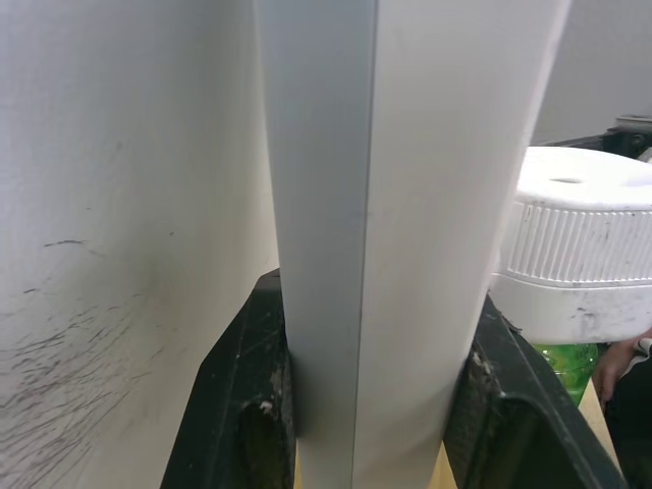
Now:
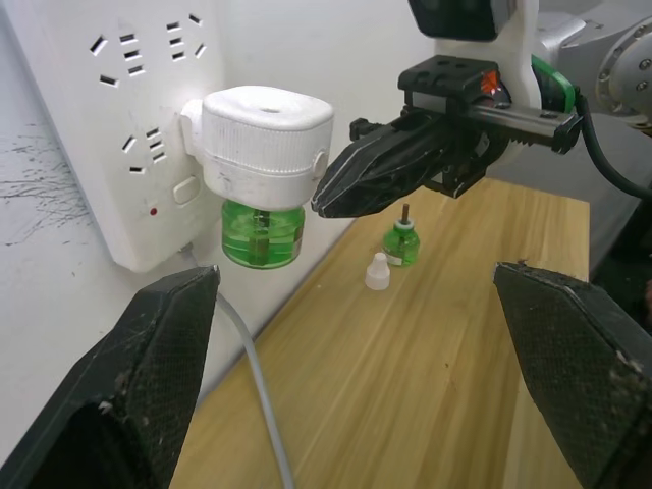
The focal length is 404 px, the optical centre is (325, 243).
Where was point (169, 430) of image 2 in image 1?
on the gripper
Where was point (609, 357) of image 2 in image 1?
on the gripper
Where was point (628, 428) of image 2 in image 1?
on the gripper
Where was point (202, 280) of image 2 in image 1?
on the gripper
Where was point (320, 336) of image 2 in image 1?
hidden
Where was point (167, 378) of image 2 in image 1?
on the gripper
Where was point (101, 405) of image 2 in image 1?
on the gripper
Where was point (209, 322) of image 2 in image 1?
on the gripper
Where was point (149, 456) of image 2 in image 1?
on the gripper
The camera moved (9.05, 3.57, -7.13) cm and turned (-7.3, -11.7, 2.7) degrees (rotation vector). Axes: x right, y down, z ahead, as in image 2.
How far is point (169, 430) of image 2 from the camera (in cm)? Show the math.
Match in image 1: it moves with the camera, so can't triangulate
Estimated depth ≈ 7.2 cm
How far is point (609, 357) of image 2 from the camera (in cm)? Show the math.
Match in image 1: it moves with the camera, so can't triangulate
Estimated depth ≈ 6.3 cm
